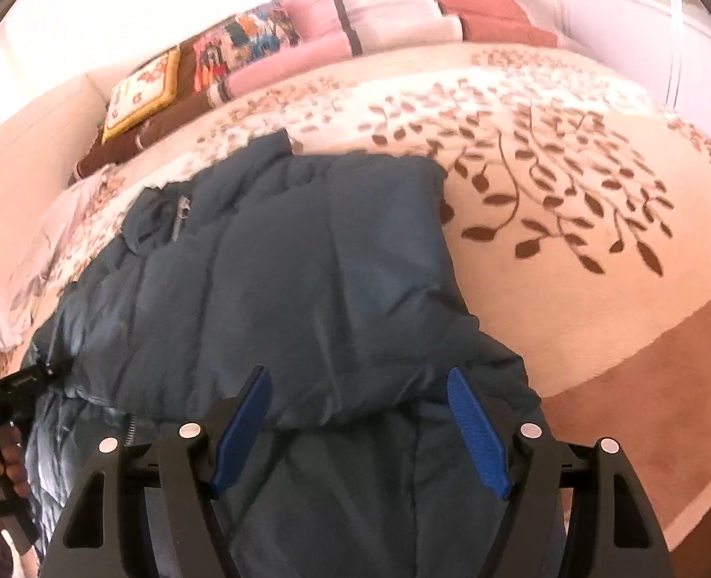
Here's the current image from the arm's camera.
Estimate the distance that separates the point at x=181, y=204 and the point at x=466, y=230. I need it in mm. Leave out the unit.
316
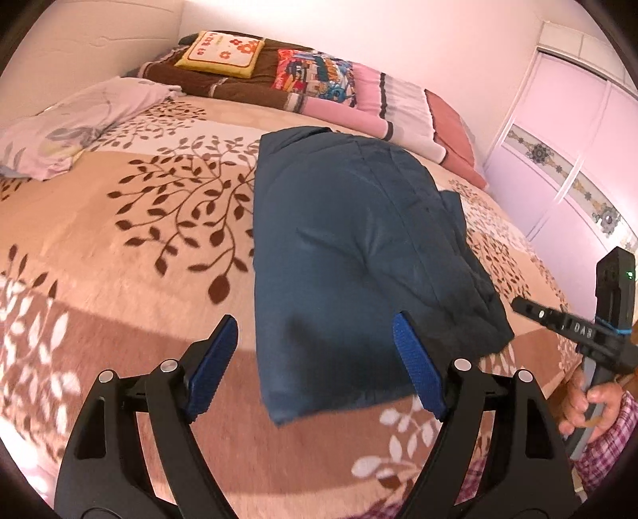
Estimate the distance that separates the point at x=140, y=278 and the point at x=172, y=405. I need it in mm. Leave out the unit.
205
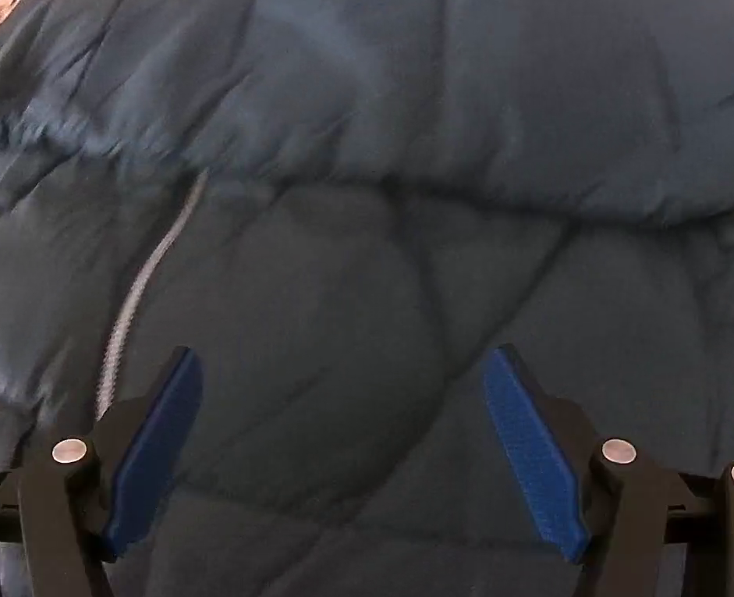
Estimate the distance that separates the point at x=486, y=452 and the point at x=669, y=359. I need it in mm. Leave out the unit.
67
